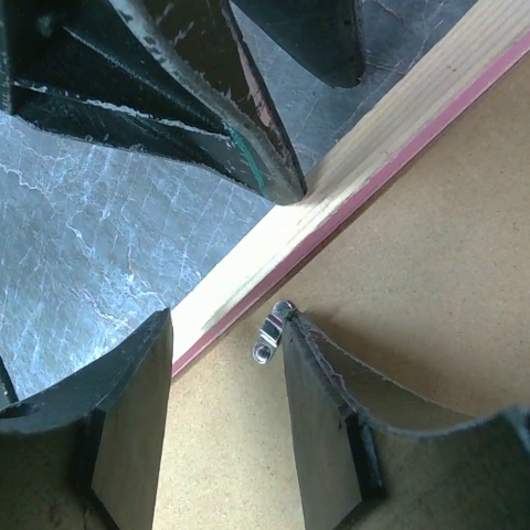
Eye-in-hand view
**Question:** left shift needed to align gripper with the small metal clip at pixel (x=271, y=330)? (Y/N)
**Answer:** N

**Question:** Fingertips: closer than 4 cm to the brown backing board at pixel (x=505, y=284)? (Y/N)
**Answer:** N

